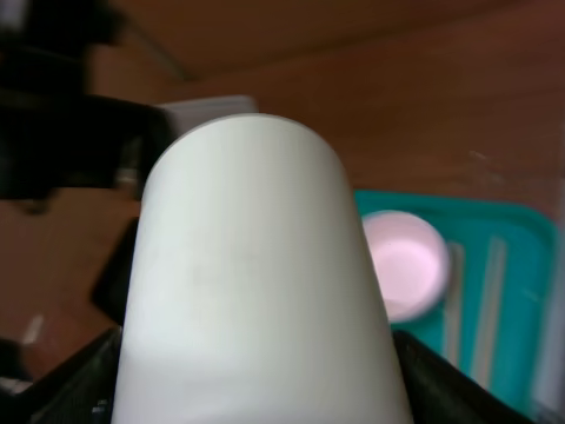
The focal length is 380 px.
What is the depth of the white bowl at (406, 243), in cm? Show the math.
Real size ≈ 11.5 cm
Edge pixels: (398, 212), (425, 311)
Apparent size = √((425 - 398)² + (311 - 212)²) = 103 px
Distance from the camera = focal length × real size / apparent size = 380 × 11.5 / 103 = 42.4 cm
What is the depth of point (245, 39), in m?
0.86
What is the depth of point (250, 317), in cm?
7.3
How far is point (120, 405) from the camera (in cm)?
7.5
